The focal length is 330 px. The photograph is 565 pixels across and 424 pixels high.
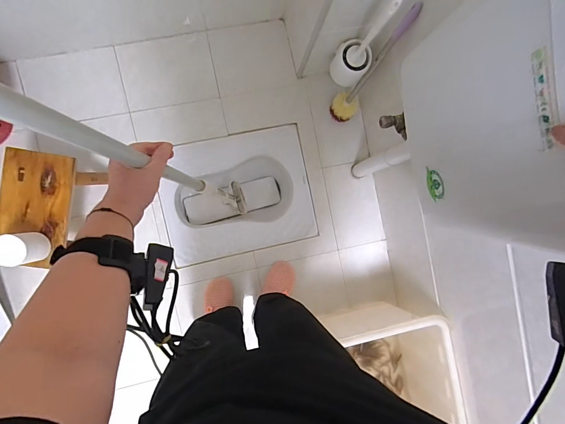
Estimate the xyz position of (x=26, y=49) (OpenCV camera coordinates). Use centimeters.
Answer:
(-78.9, -49.8, 106.3)

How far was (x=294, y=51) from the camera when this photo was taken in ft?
3.911

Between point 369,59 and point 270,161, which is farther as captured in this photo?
point 270,161

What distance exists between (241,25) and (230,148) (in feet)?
1.367

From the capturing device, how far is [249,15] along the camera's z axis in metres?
1.165

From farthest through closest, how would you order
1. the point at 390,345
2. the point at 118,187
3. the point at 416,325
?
1. the point at 390,345
2. the point at 416,325
3. the point at 118,187

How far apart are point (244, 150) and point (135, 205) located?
872mm

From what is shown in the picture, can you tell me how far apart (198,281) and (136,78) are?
715mm

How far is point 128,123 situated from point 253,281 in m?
0.688

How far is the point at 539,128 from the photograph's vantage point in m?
0.382

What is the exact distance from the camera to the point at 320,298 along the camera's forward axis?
1248mm

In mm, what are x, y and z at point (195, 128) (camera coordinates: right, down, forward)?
(-303, -289, 1187)

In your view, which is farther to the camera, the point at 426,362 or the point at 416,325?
the point at 426,362

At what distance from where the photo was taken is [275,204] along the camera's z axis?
1.349 meters

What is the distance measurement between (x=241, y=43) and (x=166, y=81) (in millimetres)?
289

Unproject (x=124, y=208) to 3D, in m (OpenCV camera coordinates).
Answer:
(-0.175, -0.003, 0.375)

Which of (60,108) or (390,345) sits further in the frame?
(390,345)

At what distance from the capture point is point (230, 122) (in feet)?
3.940

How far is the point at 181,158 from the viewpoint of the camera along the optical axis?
3.934 ft

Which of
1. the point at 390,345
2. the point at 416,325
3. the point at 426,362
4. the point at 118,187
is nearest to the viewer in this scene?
the point at 118,187

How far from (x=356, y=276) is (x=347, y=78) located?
70.4cm

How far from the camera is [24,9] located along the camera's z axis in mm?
955

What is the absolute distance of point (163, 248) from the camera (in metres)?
0.385
